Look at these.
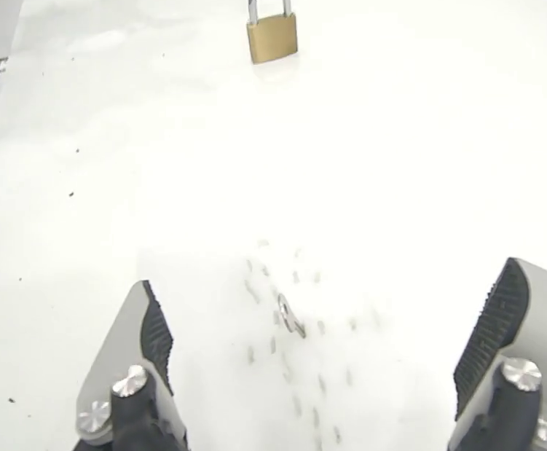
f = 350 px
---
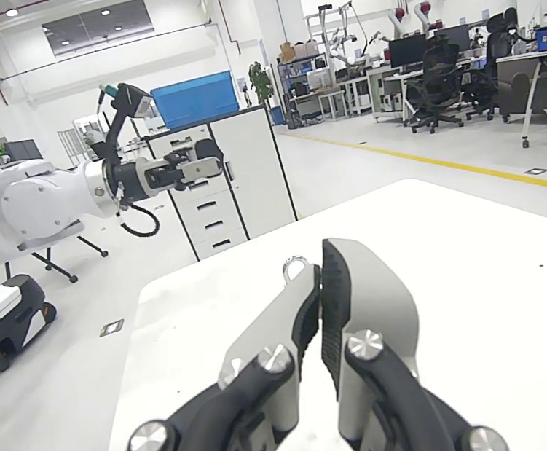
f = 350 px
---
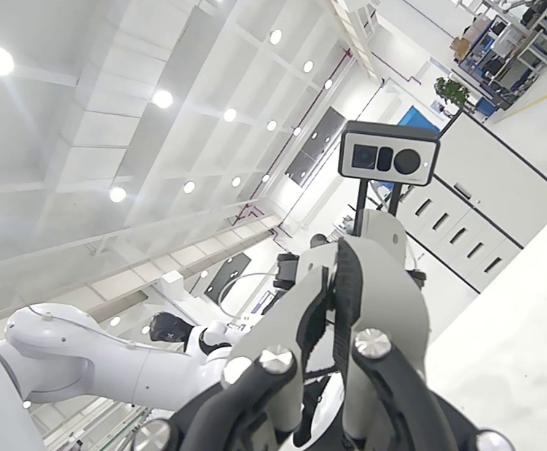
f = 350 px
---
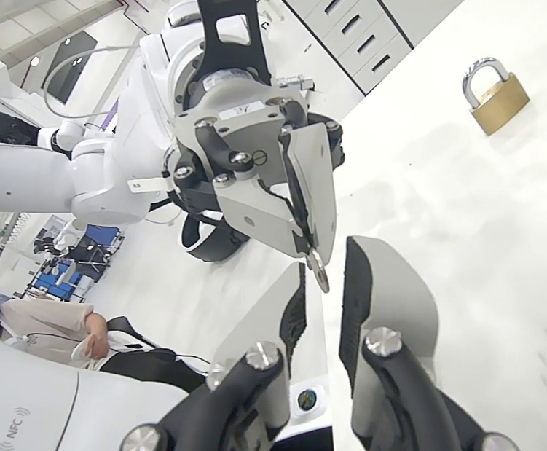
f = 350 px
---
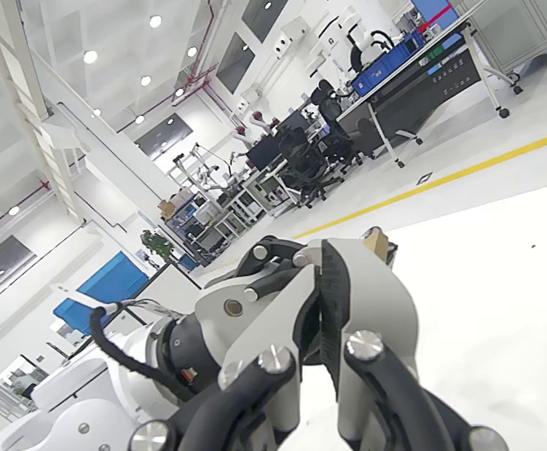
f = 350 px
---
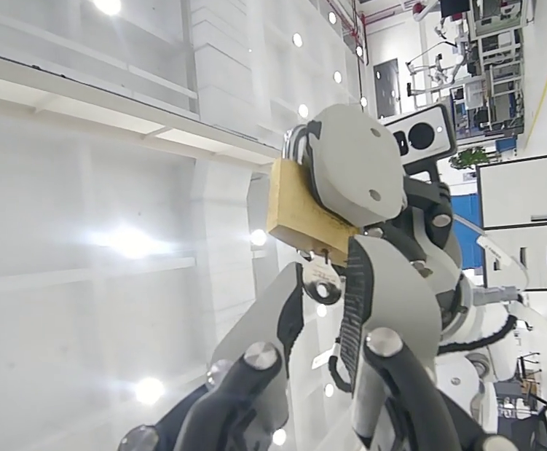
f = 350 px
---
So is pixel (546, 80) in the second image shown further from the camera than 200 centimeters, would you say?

Yep.

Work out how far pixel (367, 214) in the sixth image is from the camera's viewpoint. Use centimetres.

14.1 centimeters.

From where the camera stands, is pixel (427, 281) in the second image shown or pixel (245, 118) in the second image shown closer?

Pixel (427, 281) in the second image shown.

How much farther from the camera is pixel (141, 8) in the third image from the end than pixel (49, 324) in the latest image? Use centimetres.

293.2 centimeters.

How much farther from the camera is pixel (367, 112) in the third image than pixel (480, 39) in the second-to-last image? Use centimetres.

366.4 centimeters.

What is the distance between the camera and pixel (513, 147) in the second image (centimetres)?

282.4 centimeters.

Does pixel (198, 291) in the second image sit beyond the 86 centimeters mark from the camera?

Nope.

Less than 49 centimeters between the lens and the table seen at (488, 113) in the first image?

Yep.

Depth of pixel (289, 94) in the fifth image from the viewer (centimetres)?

632.4 centimeters.

